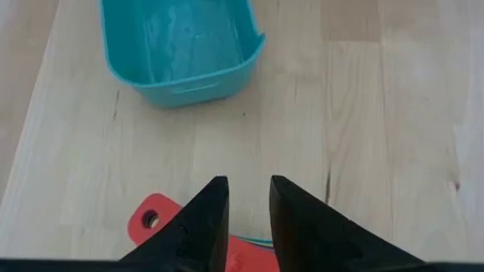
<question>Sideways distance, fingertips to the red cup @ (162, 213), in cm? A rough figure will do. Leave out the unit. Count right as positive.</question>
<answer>-4</answer>
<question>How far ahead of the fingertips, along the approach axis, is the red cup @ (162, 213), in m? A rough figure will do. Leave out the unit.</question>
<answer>0.07</answer>
